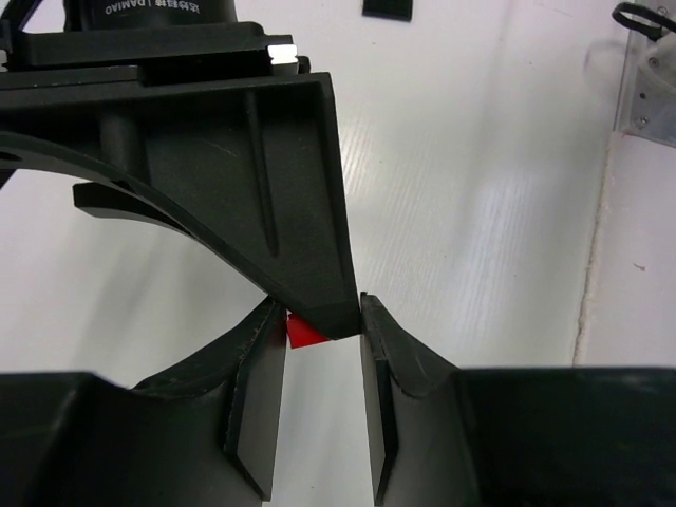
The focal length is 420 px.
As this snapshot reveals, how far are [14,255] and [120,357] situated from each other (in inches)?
4.72

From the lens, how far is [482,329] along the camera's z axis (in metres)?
0.34

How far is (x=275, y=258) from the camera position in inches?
5.02

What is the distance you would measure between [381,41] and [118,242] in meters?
0.29

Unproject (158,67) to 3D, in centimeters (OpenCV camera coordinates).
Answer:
(-5.4, -5.5, 12.1)

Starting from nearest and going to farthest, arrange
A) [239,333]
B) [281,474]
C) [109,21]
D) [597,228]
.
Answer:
[239,333] → [109,21] → [281,474] → [597,228]

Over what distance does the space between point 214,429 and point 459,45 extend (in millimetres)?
416

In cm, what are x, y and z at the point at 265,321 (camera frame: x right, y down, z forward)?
(-2.1, 1.9, 11.4)

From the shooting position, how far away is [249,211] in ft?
0.42

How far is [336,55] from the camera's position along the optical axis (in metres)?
0.38

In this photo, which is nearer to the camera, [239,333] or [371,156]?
[239,333]

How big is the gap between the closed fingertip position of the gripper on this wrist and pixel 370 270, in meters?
0.19

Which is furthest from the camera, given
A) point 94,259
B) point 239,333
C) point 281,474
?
point 94,259

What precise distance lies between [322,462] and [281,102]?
10.68 inches

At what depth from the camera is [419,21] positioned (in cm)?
39.1

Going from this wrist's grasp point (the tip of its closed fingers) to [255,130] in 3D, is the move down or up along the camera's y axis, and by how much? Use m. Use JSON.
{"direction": "up", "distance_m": 0.055}

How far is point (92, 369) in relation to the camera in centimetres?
31.0

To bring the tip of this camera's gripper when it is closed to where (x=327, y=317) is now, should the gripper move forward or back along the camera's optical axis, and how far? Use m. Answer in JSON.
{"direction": "back", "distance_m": 0.020}

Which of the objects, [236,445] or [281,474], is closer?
[236,445]

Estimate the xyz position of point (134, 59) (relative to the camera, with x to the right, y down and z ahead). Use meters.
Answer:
(-0.059, -0.056, 0.117)

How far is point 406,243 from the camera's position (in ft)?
1.13

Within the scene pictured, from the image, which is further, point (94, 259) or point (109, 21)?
point (94, 259)

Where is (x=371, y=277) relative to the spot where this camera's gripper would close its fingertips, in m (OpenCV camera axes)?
(0.031, 0.001, 0.189)

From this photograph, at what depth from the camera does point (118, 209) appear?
0.555 ft

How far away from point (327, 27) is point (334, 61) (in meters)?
0.04

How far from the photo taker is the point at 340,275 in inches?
5.13

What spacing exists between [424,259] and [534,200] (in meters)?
0.12
